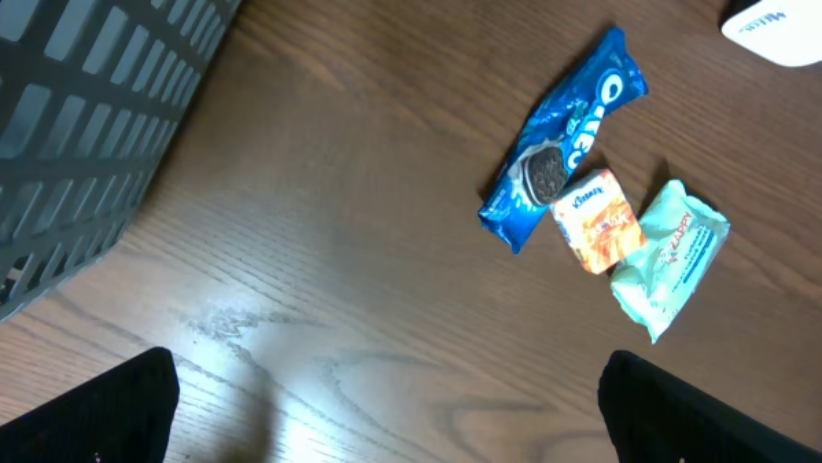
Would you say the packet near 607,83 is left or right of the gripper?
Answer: right
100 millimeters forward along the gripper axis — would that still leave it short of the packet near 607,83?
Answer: yes
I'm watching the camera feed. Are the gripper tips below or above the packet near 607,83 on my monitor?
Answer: below
